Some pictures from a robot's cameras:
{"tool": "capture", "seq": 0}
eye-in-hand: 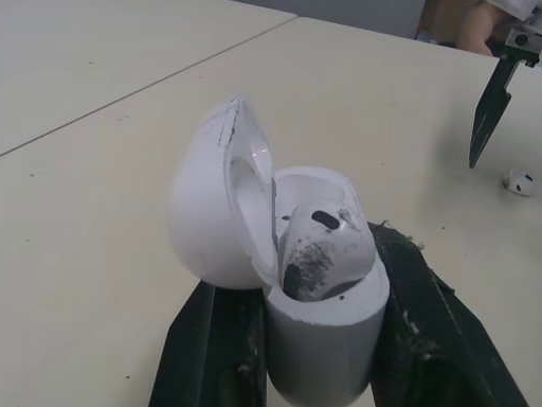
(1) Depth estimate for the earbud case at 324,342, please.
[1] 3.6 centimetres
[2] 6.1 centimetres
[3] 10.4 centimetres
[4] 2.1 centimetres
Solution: [2] 6.1 centimetres
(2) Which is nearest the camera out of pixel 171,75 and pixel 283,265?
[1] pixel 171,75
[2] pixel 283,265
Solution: [2] pixel 283,265
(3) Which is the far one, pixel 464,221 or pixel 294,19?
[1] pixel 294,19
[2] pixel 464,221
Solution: [1] pixel 294,19
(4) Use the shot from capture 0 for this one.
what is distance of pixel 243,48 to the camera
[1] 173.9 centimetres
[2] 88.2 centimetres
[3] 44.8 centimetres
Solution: [3] 44.8 centimetres
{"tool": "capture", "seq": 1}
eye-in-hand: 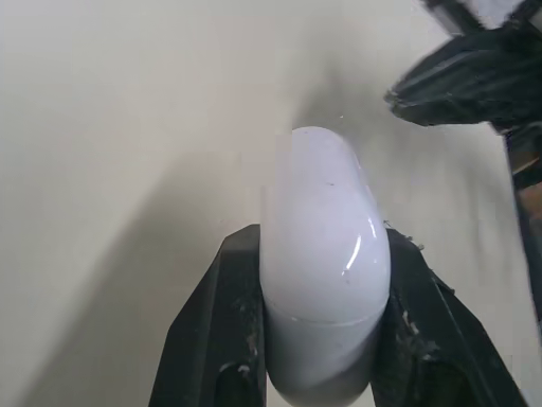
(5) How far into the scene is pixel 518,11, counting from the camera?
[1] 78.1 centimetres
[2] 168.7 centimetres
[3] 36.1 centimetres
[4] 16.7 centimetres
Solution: [4] 16.7 centimetres
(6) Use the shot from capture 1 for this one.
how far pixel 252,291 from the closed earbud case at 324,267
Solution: 1.3 centimetres
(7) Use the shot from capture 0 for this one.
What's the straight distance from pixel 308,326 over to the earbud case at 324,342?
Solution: 0.4 centimetres
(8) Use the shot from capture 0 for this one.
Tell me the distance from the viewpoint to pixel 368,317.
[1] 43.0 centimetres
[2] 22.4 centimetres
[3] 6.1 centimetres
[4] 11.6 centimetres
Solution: [3] 6.1 centimetres
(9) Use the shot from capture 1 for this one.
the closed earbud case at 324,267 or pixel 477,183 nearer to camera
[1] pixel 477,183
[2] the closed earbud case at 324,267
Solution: [2] the closed earbud case at 324,267
